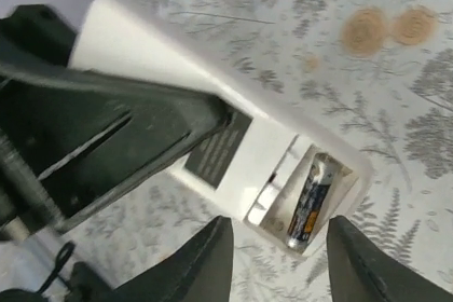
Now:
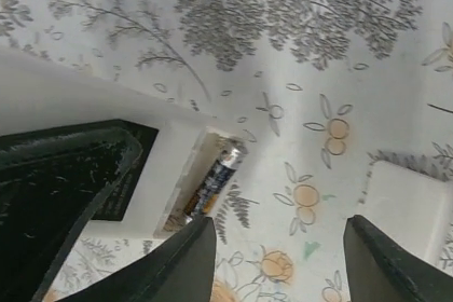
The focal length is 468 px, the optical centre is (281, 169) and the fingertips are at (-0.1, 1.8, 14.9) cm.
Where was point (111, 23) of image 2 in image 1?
[349, 117]
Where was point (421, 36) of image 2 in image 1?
out of view
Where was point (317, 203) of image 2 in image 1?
out of view
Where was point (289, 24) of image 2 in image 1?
out of view
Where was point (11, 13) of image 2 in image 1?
[265, 82]
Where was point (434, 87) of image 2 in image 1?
out of view
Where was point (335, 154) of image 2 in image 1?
out of view
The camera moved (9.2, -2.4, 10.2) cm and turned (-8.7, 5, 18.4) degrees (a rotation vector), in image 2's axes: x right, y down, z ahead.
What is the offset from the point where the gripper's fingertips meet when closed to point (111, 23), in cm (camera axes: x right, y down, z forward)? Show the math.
In image 1: (349, 117)
Lens distortion: small
Without the rotation = (349, 117) rotated by (8.7, -5, -18.4) degrees = (278, 32)
Parallax in x = 278 - 111 = 167 px
Pixels from centre = 278 - 281 = -3 px
Depth = (focal length * move right - pixels from centre * move ahead) / parallax = (468 * 9.2 - (-3) * 10.2) / 167 = (4305.6 - (-30.6)) / 167 = 4336.2 / 167 = 26.0 cm
Right of the camera = (x - centre x) * depth / focal length = (111 - 281) * 26.0 / 468 = -9.4 cm
Down from the camera = (y - centre y) * depth / focal length = (23 - 169) * 26.0 / 468 = -8.1 cm
From the fingertips = (right, down, depth) - fingertips = (-9.4, -8.1, 26.0) - (-0.1, 1.8, 14.9) = (-9.3, -9.9, 11.1) cm
Between the fingers? no
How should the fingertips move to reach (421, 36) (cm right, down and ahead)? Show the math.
In image 1: out of view, so can't triangulate
Depth: about 17.8 cm
Right of the camera = (x - centre x) * depth / focal length = (421 - 281) * 17.8 / 468 = 5.3 cm
Down from the camera = (y - centre y) * depth / focal length = (36 - 169) * 17.8 / 468 = -5.1 cm
From the fingertips = (right, down, depth) - fingertips = (5.3, -5.1, 17.8) - (-0.1, 1.8, 14.9) = (5.4, -6.9, 2.9) cm
Between the fingers? no
